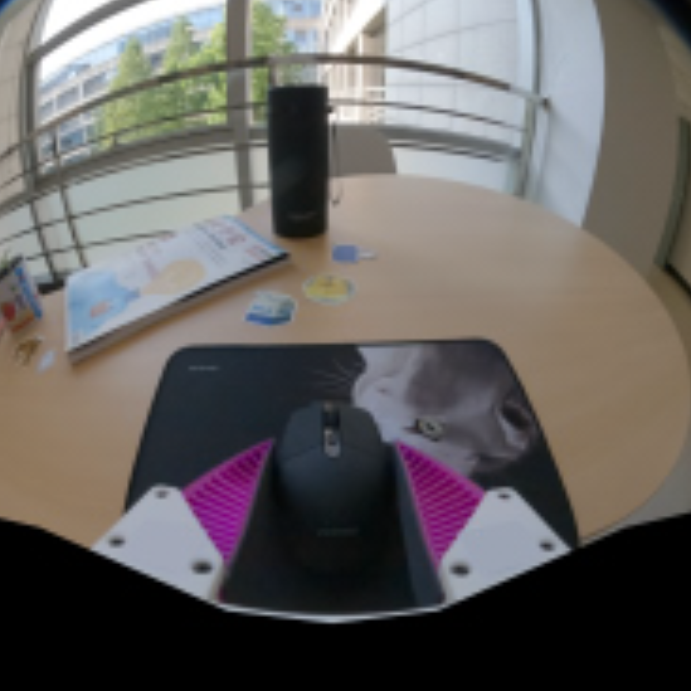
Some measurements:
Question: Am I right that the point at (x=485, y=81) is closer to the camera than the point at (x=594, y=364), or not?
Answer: nope

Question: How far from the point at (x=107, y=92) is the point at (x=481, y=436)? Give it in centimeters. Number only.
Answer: 195.6

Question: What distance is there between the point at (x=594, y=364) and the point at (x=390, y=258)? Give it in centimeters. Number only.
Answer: 28.0

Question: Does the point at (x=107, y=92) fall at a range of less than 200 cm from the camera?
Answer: yep

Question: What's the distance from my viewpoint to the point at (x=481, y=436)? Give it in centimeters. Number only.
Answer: 22.0

